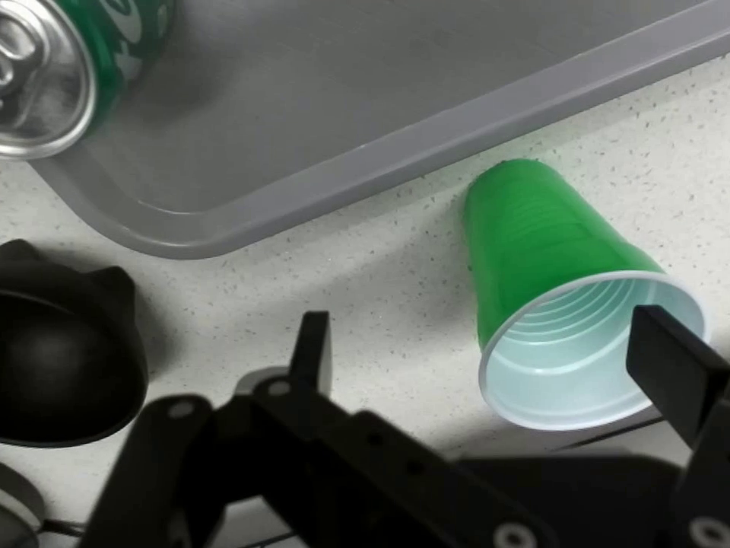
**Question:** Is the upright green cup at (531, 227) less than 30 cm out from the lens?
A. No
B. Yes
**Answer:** B. Yes

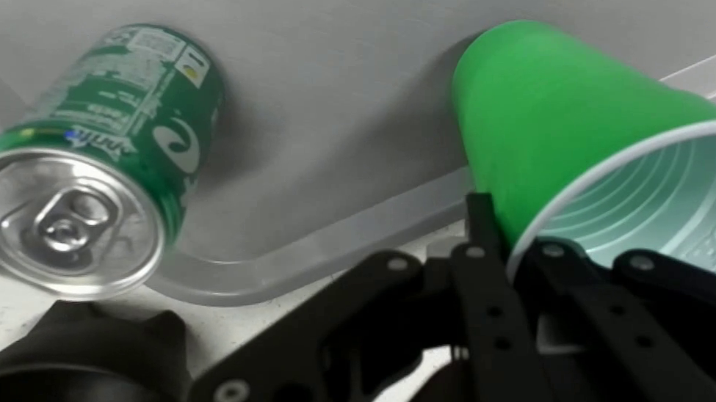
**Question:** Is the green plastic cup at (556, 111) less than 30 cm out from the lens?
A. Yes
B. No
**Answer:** A. Yes

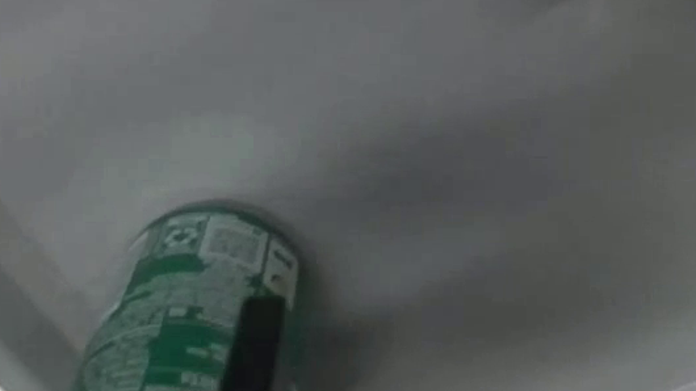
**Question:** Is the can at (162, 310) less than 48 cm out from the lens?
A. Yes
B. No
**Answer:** A. Yes

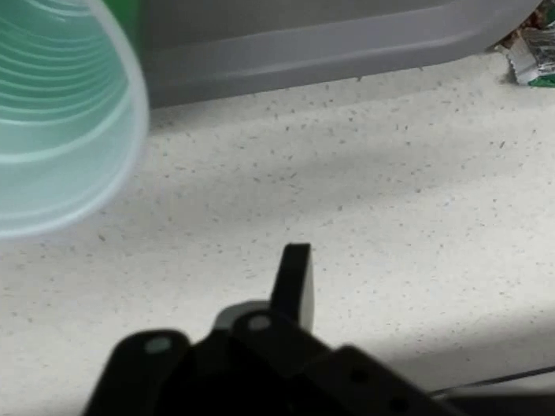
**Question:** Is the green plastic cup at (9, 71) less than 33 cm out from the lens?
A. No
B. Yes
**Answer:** B. Yes

